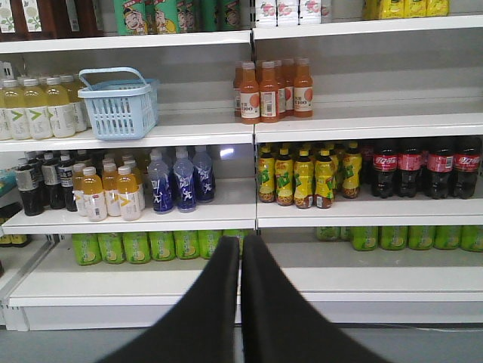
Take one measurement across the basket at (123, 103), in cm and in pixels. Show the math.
True span: about 20.2 cm
Endpoints: (85, 103), (157, 103)
Span in the image = 157 - 85 = 72 px
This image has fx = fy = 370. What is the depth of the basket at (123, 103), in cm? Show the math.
Distance = focal length * true span / span in the image = 370 * 20.2 / 72 = 103.8 cm
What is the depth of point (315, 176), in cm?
111.6
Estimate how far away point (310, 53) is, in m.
1.40
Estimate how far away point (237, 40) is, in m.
1.04
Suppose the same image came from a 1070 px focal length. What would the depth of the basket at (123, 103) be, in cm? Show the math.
Distance = focal length * true span / span in the image = 1070 * 20.2 / 72 = 300.2 cm
